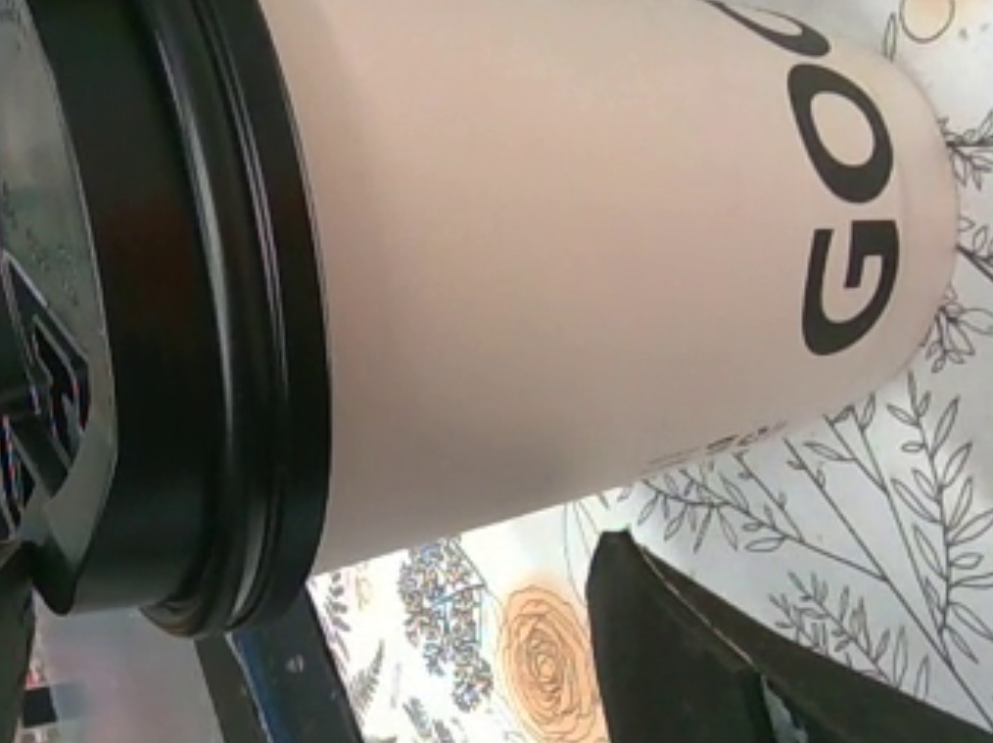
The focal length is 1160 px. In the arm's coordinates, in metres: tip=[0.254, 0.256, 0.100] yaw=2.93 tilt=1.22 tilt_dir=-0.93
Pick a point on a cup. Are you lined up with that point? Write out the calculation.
Cup: pixel (448, 242)
Spot straight below the gripper: (813, 485)
Gap right in the picture ≈ 0.030 m, ignoring height (the point only appears left of the landing spot because of the viewpoint)
Gap up in the picture ≈ 0.043 m
Picture right, in the arm's axes = (cos(yaw), sin(yaw)) = (cos(2.93), sin(2.93)) = (-0.978, 0.210)
Picture up, in the arm's axes = (-sin(yaw), cos(yaw)) = (-0.210, -0.978)
Move = gap right · picture right + gap up · picture up = 0.030 · (-0.978, 0.210) + 0.043 · (-0.210, -0.978) = (-0.038, -0.036) m
Target = tip + move = (0.254, 0.256) + (-0.038, -0.036) = (0.216, 0.220) m
Distance to move = √((-0.038)² + (-0.036)²) = 0.052 m
Lined up (within 0.02 m)? 0.052 ≥ 0.02, so no
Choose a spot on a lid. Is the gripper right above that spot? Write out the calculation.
Lid: pixel (145, 315)
Spot straight below the gripper: (813, 485)
Gap right in the picture ≈ 0.029 m, ignoring height (the point only appears left of the landing spot because of the viewpoint)
Gap up in the picture ≈ 0.038 m
Picture right, in the arm's axes = (cos(yaw), sin(yaw)) = (cos(2.93), sin(2.93)) = (-0.978, 0.210)
Picture up, in the arm's axes = (-sin(yaw), cos(yaw)) = (-0.210, -0.978)
Move = gap right · picture right + gap up · picture up = 0.029 · (-0.978, 0.210) + 0.038 · (-0.210, -0.978) = (-0.036, -0.031) m
Target = tip + move = (0.254, 0.256) + (-0.036, -0.031) = (0.218, 0.225) m
Distance to move = √((-0.036)² + (-0.031)²) = 0.048 m
Lined up (within 0.02 m)? 0.048 ≥ 0.02, so no
